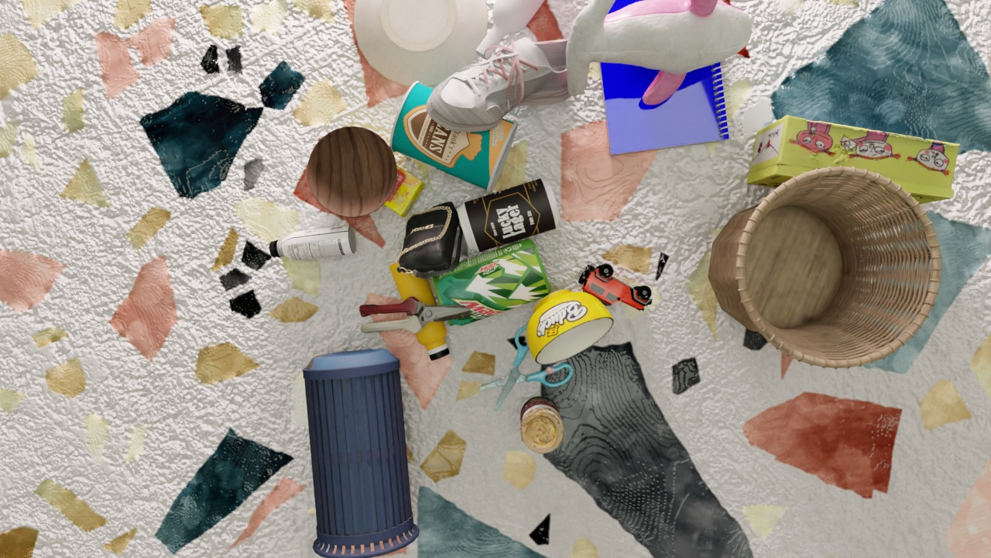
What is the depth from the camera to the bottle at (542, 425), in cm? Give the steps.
Opposite edges: (542, 396), (542, 454)
True span across the line of sight ≈ 7.7 cm
Apparent span = 454 − 396 = 58 px
Focal length ≈ 710 px
Depth = focal length × true span ÷ apparent span = 710 × 7.7 ÷ 58 = 94.3 cm
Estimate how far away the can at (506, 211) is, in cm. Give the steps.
Opposite edges: (461, 230), (555, 201)
True span across the line of sight ≈ 13.3 cm
Apparent span = √((555 − 461)² + (230 − 201)²) = 98 px
Depth = focal length × true span ÷ apparent span = 710 × 13.3 ÷ 98 = 96.4 cm
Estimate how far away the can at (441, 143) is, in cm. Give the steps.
Opposite edges: (398, 115), (505, 158)
True span across the line of sight ≈ 15.5 cm
Apparent span = √((505 − 398)² + (158 − 115)²) = 115 px
Depth = focal length × true span ÷ apparent span = 710 × 15.5 ÷ 115 = 95.7 cm
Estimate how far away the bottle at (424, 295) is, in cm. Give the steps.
Opposite edges: (396, 263), (435, 359)
True span across the line of sight ≈ 14.4 cm
Apparent span = √((435 − 396)² + (359 − 263)²) = 104 px
Depth = focal length × true span ÷ apparent span = 710 × 14.4 ÷ 104 = 98.3 cm
